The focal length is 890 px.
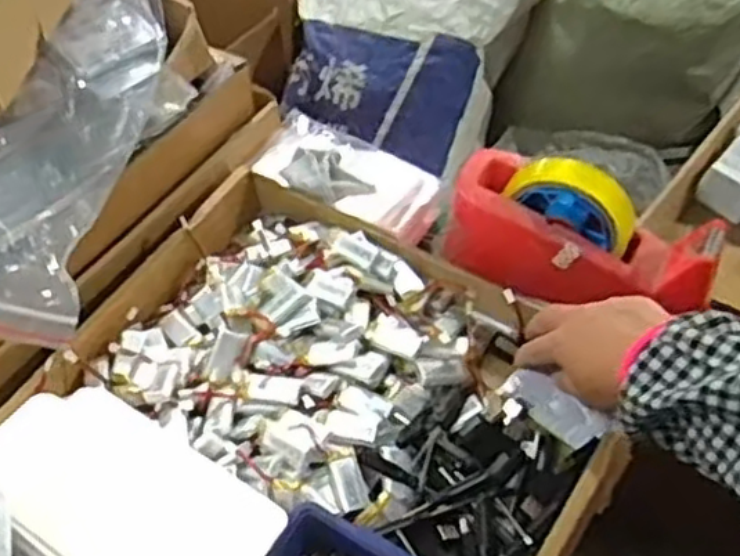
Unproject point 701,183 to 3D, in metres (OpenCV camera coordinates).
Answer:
(0.358, -0.102, 0.992)

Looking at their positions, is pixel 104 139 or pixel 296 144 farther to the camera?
pixel 296 144

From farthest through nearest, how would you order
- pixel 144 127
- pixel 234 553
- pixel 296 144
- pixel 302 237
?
1. pixel 296 144
2. pixel 302 237
3. pixel 144 127
4. pixel 234 553

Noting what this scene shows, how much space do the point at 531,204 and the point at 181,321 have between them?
280 millimetres

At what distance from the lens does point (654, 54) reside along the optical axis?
139.1 centimetres

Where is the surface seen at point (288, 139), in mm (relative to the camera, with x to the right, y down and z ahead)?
(-74, -125, 806)

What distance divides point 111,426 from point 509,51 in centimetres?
116.4

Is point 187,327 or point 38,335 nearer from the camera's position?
point 38,335

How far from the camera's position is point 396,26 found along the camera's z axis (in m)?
1.378

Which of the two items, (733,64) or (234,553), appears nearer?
(234,553)

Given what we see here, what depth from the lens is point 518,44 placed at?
151.3 cm

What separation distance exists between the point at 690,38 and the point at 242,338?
0.990 m

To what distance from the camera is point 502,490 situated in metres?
0.607

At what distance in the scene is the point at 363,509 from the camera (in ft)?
1.937

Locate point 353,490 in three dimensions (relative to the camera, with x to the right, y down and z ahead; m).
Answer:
(-0.011, 0.142, 0.596)

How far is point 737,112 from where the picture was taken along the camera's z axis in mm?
1051

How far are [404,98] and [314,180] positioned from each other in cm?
67.9

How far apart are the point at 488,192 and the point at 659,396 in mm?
232

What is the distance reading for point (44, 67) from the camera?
2.004 ft

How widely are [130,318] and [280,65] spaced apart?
92.3 centimetres

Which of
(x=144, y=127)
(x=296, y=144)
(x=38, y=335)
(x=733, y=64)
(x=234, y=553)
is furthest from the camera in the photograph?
(x=733, y=64)

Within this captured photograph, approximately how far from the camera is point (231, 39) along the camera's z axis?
1450 mm

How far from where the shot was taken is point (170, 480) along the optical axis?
0.504 m
